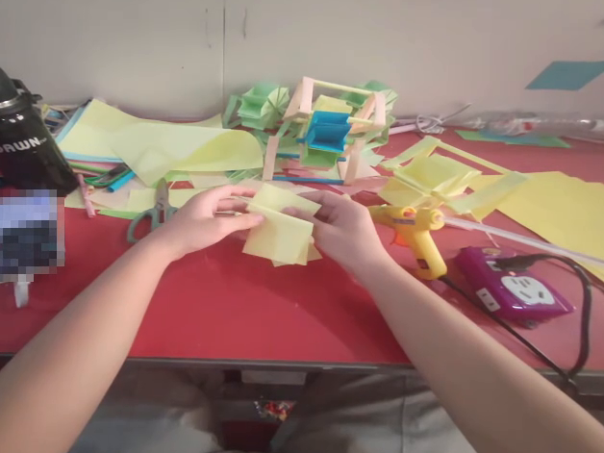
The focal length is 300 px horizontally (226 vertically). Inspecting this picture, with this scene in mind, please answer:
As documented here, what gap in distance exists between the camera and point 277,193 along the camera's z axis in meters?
0.350

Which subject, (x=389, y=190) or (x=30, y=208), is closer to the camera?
(x=30, y=208)

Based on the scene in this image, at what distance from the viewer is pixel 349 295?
34.4 cm

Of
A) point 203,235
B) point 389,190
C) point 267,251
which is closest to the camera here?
point 203,235

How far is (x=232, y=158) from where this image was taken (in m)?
0.480

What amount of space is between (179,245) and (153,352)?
153 millimetres

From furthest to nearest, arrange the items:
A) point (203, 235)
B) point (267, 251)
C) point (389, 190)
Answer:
point (389, 190)
point (267, 251)
point (203, 235)

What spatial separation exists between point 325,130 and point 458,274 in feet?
0.950

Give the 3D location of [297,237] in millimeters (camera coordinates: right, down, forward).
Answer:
(-7, 14, 320)

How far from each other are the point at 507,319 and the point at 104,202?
509 mm

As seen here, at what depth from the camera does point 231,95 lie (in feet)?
1.954

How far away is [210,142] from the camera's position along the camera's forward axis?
1.508ft

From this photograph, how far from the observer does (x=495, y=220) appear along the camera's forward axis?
51.6 cm

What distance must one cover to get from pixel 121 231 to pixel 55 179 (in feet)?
0.499

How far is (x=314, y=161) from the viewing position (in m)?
0.479

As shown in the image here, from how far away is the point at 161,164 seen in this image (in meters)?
0.446

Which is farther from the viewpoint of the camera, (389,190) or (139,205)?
(389,190)

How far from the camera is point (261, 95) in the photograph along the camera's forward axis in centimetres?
53.0

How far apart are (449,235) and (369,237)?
197 mm

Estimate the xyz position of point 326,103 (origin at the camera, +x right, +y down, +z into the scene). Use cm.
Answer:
(3.9, -27.8, 52.2)

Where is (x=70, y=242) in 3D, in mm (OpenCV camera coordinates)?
(-292, 30, 329)

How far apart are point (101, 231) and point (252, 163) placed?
0.902 ft
